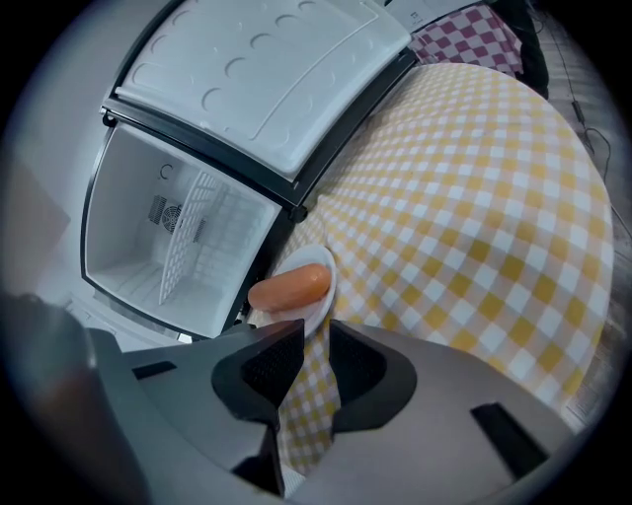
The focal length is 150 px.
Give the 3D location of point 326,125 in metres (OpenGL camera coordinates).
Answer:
(0.013, 0.155, -0.157)

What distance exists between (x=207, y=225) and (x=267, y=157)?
1.138ft

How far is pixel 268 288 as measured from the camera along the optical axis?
173mm

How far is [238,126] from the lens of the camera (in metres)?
0.162

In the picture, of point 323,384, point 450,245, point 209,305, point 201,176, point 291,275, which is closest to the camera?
point 450,245

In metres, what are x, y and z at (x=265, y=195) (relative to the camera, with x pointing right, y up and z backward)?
(-0.093, 0.098, -0.260)

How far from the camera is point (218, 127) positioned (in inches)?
5.93

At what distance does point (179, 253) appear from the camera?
310 millimetres

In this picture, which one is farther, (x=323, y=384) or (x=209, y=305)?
(x=209, y=305)

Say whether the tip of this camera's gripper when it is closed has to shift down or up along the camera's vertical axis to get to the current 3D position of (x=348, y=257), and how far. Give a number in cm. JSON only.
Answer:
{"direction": "up", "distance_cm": 4.4}

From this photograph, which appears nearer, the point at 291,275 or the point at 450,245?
the point at 450,245

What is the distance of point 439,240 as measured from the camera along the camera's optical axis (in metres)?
0.072

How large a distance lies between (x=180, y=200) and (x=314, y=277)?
49.3 centimetres

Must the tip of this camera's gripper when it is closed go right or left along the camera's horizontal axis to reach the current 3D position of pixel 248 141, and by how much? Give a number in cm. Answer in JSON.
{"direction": "left", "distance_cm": 8.9}

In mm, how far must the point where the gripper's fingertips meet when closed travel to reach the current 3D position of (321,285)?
38

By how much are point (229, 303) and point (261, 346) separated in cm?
31.2

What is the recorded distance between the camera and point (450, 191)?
0.241 feet

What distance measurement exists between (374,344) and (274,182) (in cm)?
23.2

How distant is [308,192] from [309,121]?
11.1cm

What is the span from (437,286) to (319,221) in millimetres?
183

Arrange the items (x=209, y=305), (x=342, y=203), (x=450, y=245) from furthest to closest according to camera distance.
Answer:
1. (x=209, y=305)
2. (x=342, y=203)
3. (x=450, y=245)

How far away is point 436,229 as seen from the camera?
0.248ft

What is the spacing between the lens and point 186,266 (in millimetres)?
409

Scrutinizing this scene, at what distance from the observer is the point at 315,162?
212mm

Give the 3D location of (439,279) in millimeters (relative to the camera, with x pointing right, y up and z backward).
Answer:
(66, -17, -65)

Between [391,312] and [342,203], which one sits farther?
[342,203]

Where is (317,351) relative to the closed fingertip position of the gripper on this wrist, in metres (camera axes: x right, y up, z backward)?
(0.009, -0.040, -0.012)
